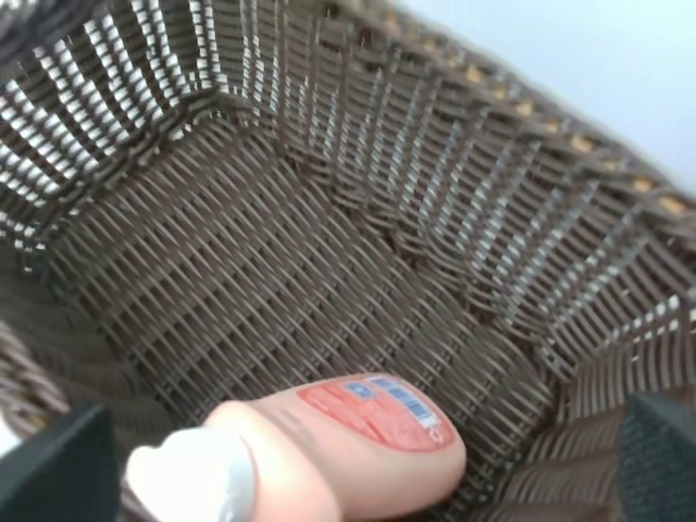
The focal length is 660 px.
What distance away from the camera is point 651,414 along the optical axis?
10.5 centimetres

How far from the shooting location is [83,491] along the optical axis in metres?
0.101

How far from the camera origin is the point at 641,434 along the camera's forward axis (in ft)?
0.347

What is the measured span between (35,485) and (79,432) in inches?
0.58

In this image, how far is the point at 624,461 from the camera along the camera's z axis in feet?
0.369

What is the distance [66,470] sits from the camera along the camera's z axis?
0.096 m

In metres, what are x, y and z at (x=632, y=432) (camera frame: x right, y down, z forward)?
(0.045, 0.027, 0.109)

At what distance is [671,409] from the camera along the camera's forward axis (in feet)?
0.351

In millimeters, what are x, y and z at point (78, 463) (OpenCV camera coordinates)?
(-41, 30, 99)

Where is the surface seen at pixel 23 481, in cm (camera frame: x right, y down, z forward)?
(-4.4, 2.9, 8.9)

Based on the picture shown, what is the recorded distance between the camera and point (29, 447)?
0.100 meters

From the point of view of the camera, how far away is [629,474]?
0.111 m

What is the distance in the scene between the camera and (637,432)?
107 millimetres
